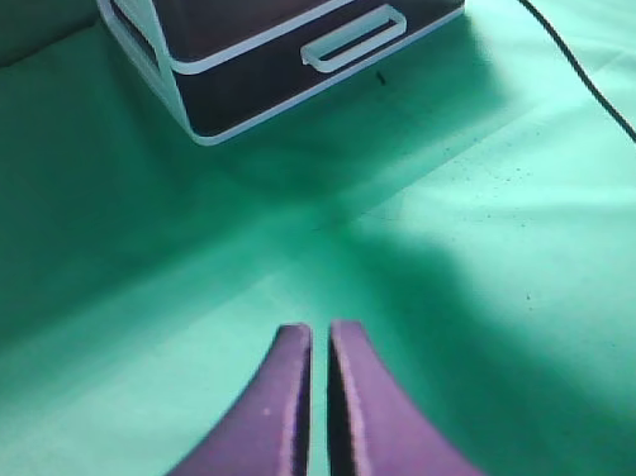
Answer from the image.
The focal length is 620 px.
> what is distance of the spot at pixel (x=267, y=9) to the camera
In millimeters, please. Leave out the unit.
506
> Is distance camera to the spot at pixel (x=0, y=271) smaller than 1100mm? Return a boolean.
true
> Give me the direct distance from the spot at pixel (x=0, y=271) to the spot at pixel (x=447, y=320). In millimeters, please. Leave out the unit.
365
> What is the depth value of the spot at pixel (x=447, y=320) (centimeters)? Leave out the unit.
49.1
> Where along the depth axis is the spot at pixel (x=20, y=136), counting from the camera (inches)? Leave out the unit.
23.3
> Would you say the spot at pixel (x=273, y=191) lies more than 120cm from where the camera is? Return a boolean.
false
